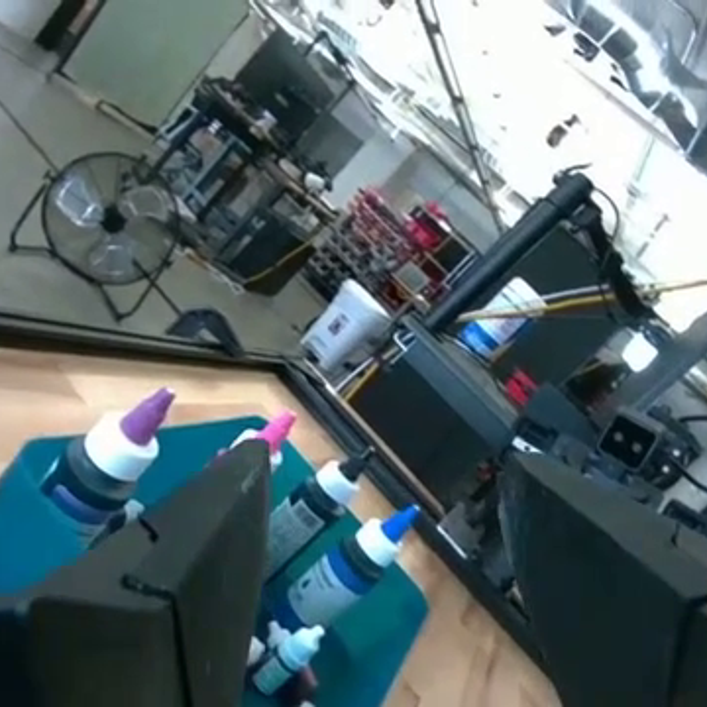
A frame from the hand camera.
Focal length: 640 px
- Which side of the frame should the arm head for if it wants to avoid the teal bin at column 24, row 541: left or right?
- right
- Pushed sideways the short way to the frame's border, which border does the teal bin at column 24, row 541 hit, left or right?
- left
